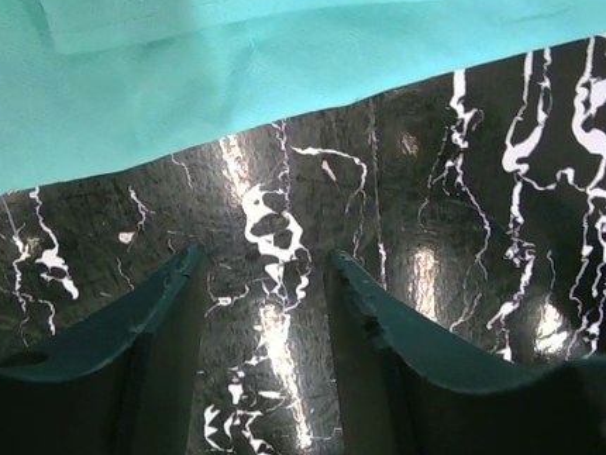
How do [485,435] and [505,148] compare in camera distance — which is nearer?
[485,435]

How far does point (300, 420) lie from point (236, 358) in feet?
0.220

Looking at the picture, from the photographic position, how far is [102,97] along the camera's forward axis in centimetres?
18.8

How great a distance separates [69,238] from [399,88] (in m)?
0.150

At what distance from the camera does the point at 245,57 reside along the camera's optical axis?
0.200 m

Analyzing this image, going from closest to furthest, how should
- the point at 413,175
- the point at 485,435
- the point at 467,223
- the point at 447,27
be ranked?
1. the point at 485,435
2. the point at 447,27
3. the point at 413,175
4. the point at 467,223

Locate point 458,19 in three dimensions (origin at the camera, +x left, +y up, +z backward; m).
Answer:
(-0.064, 0.085, -0.223)

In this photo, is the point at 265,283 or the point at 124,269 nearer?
the point at 124,269

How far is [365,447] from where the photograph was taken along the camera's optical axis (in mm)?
96

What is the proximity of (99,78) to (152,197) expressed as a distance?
0.054m

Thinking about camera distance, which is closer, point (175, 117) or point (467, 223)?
point (175, 117)

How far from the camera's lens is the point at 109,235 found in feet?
0.729

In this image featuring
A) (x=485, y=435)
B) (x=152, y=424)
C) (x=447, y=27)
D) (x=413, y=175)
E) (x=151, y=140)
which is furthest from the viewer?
(x=413, y=175)

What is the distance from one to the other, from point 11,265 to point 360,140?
6.03 inches

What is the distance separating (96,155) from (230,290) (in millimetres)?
92

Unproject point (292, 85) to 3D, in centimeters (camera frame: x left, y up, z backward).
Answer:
(0.4, 5.5, -21.0)

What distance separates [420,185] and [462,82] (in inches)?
1.99

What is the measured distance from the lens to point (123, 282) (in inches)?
9.27

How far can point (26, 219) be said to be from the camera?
0.208 m

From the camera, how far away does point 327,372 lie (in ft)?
0.999

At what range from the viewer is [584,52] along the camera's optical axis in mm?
255

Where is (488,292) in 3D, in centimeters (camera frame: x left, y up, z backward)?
(-10.3, -3.6, -31.5)

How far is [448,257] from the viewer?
0.954ft
